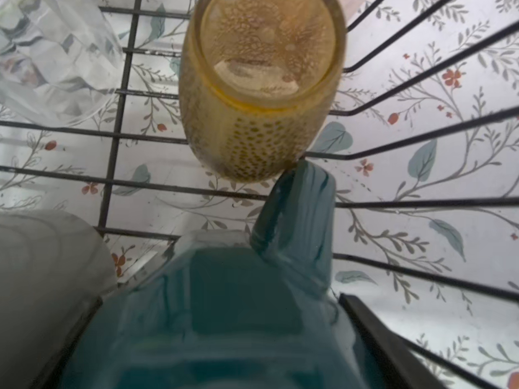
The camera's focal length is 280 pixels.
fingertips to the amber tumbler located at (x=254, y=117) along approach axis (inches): 0.8
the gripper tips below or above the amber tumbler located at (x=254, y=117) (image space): below
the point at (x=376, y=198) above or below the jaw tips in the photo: above
